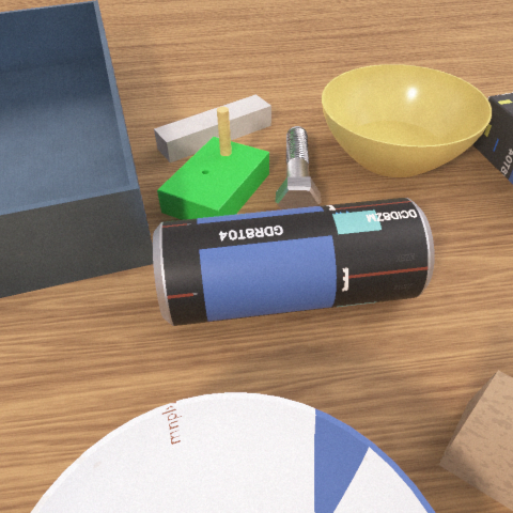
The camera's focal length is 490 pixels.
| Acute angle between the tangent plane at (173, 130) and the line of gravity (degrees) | 90 |
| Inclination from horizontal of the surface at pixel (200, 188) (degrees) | 0 |
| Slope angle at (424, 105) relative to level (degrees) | 55 |
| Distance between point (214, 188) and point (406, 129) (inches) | 6.4 |
